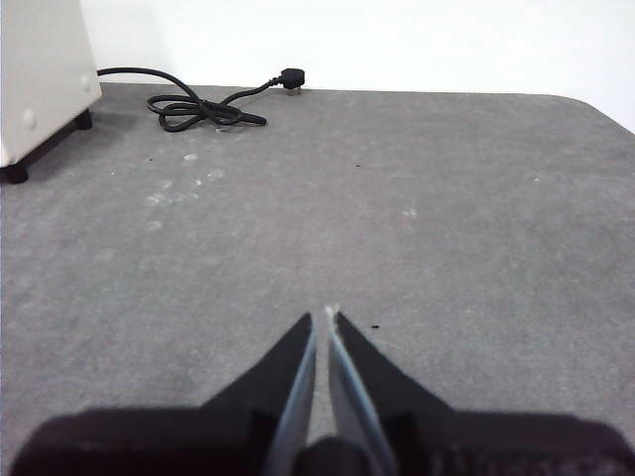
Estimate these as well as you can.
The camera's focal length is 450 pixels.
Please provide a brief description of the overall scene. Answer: The photo shows a mostly bare, mottled grey surface in front of a white background, with part of a white, box-like object at the left edge. A black cord with a plug lies near the back, and the blurred fingers of a gripper extend into view from the bottom.
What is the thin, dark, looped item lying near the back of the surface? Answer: A power cord with a plug
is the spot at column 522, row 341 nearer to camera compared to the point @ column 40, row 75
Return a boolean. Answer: True
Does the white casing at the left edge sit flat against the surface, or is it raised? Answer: It is raised on small black feet.
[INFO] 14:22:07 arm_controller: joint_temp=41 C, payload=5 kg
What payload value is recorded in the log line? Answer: The recorded payload is 5 kg.
